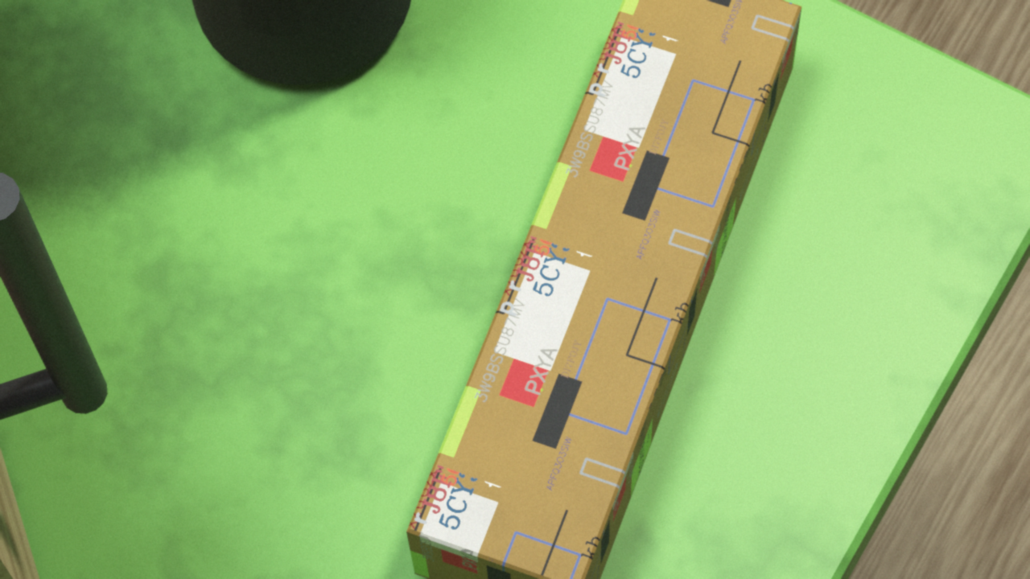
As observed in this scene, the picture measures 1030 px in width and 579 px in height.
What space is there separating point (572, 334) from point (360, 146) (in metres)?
0.099

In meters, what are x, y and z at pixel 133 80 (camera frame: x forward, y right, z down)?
(0.778, -0.107, -0.058)

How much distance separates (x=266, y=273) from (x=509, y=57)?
93 mm

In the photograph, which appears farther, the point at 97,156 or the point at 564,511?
the point at 97,156

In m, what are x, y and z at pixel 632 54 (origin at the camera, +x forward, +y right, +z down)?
(0.736, 0.031, -0.062)

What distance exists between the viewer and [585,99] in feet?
2.398

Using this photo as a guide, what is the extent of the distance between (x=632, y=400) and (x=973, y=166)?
131 millimetres

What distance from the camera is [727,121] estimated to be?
2.386ft

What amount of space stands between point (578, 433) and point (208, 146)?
0.147 m

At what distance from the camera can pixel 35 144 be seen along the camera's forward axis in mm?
771

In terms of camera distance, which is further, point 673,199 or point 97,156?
point 97,156

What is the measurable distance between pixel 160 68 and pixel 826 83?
186mm

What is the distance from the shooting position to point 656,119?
28.66 inches

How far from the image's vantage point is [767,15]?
2.425 feet

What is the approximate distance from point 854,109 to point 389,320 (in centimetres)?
14.2

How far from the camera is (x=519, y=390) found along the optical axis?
2.295 ft

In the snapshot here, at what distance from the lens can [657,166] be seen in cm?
72.3

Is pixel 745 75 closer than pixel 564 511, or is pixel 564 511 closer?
pixel 564 511

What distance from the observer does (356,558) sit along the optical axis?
0.722 meters

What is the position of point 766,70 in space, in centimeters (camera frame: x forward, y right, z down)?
(73.3, 6.6, -5.8)

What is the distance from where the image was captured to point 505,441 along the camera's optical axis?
0.694 m
